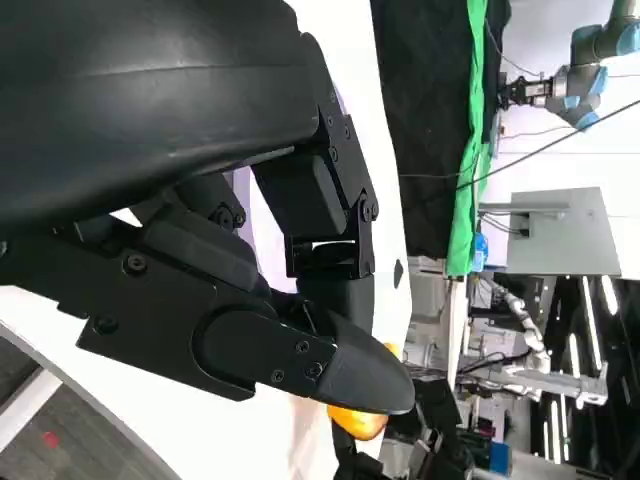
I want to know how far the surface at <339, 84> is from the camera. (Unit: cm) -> 42.9
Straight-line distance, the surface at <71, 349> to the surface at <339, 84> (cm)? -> 36.0
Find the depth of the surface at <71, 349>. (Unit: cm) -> 17.7
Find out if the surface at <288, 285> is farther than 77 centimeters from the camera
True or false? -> false
